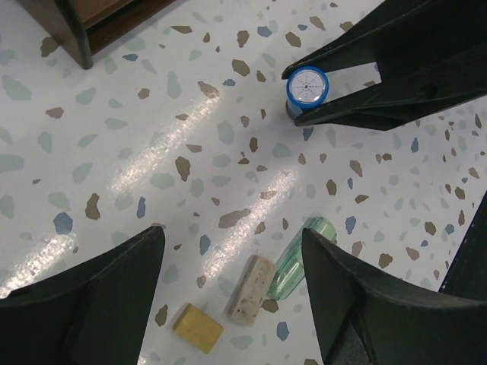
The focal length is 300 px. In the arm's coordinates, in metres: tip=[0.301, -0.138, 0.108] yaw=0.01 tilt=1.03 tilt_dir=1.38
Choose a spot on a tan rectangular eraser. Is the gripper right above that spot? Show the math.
Tan rectangular eraser: pixel (198, 328)
Where the gripper would land: (196, 233)
Offset right in the picture ≈ 0.001 m
Offset up in the picture ≈ -0.072 m
Picture right, in the arm's axes = (cos(yaw), sin(yaw)) = (cos(0.01), sin(0.01)) = (1.000, 0.010)
Picture up, in the arm's axes = (-sin(yaw), cos(yaw)) = (-0.010, 1.000)
Move = offset right · picture right + offset up · picture up = 0.001 · (1.000, 0.010) + (-0.072) · (-0.010, 1.000) = (0.002, -0.072) m
Goal = tip + move = (0.301, -0.138) + (0.002, -0.072) = (0.303, -0.210) m
Distance to move = √(0.002² + (-0.072)²) = 0.072 m
Lined up (within 0.02 m)? 0.072 ≥ 0.02, so no
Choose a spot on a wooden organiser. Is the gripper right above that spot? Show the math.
Wooden organiser: pixel (84, 26)
Where the gripper would land: (196, 233)
Offset right in the picture ≈ -0.085 m
Offset up in the picture ≈ 0.130 m
Picture right, in the arm's axes = (cos(yaw), sin(yaw)) = (cos(0.01), sin(0.01)) = (1.000, 0.010)
Picture up, in the arm's axes = (-sin(yaw), cos(yaw)) = (-0.010, 1.000)
Move = offset right · picture right + offset up · picture up = -0.085 · (1.000, 0.010) + 0.130 · (-0.010, 1.000) = (-0.086, 0.129) m
Goal = tip + move = (0.301, -0.138) + (-0.086, 0.129) = (0.215, -0.009) m
Distance to move = √((-0.086)² + 0.129²) = 0.155 m
Lined up (within 0.02 m)? 0.155 ≥ 0.02, so no
